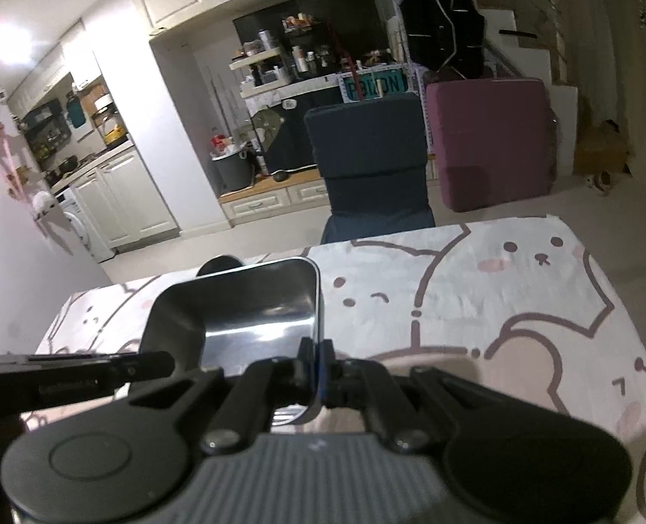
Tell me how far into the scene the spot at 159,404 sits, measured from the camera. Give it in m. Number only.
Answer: 0.07
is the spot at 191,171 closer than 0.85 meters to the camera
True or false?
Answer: false
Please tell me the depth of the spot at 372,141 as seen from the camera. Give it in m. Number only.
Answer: 1.00
